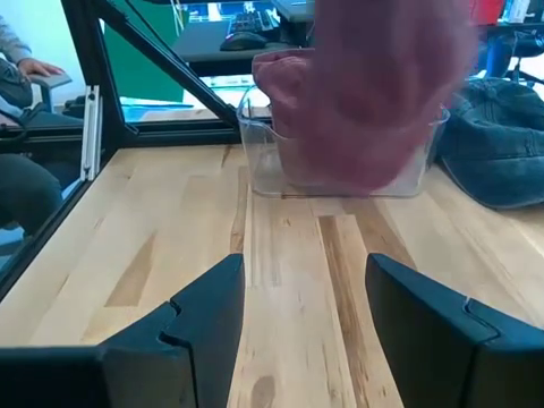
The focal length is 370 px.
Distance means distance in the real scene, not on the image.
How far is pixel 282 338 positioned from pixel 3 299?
10.62 inches

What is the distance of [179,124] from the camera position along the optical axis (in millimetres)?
661

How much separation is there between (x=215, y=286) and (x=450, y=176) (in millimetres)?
513

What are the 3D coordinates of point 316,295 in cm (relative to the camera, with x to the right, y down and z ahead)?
(4.2, 8.5, 34.3)

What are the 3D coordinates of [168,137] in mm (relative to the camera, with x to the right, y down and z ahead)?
(-177, -113, 629)

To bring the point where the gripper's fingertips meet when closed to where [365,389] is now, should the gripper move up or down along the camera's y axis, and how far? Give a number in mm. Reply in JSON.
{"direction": "down", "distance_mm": 116}

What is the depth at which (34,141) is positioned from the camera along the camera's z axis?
62.8 cm

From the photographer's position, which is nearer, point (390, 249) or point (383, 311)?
point (383, 311)

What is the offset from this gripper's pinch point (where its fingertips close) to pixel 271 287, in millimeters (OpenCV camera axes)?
(-12, 61, 245)

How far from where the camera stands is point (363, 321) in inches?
12.45

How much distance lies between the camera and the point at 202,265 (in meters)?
0.38

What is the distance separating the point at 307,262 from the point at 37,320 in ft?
0.84

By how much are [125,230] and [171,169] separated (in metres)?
0.15

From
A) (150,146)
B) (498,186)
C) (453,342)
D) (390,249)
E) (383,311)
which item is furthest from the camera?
(150,146)

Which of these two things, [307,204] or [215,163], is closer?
[307,204]

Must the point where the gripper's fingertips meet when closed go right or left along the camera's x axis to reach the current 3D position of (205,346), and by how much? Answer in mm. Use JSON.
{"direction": "left", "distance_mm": 24}

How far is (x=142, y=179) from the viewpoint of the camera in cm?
54.0

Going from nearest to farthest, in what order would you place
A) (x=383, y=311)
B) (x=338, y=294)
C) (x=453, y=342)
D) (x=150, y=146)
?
(x=453, y=342) < (x=383, y=311) < (x=338, y=294) < (x=150, y=146)

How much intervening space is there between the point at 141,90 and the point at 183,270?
0.44 m

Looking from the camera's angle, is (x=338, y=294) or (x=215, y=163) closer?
(x=338, y=294)

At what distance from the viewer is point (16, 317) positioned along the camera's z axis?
331 mm

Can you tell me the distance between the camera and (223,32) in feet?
3.69

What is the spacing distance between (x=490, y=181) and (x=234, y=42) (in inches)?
29.07

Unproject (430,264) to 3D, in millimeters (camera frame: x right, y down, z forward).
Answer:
(161, 62, 371)

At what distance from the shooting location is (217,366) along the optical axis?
0.07m

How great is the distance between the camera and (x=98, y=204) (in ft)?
1.60

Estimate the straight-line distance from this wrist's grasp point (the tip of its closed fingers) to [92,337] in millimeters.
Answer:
278
